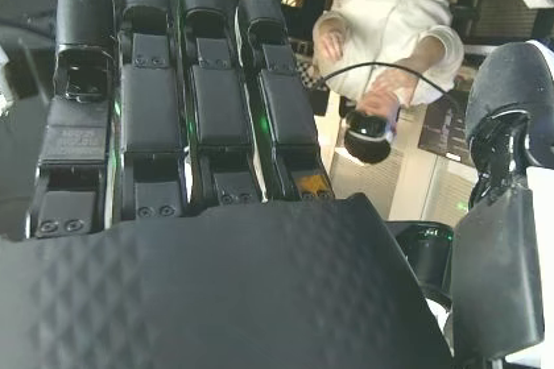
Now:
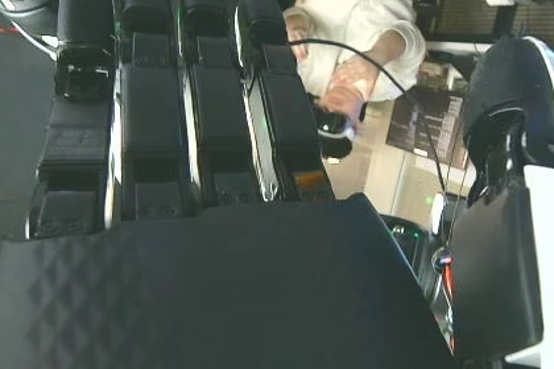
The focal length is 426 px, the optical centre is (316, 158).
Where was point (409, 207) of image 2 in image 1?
[440, 212]
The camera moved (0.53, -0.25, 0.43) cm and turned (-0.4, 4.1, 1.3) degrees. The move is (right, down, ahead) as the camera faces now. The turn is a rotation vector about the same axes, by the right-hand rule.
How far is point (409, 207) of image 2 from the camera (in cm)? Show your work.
Match in image 1: (440, 212)
Lens distortion: small
Corrected for the turn = (440, 212) rotated by (0.4, -4.1, -1.3) degrees = (409, 206)
Parallax in y = 206 − 207 = -1 px, too small to triangulate
Depth ≈ 210.7 cm
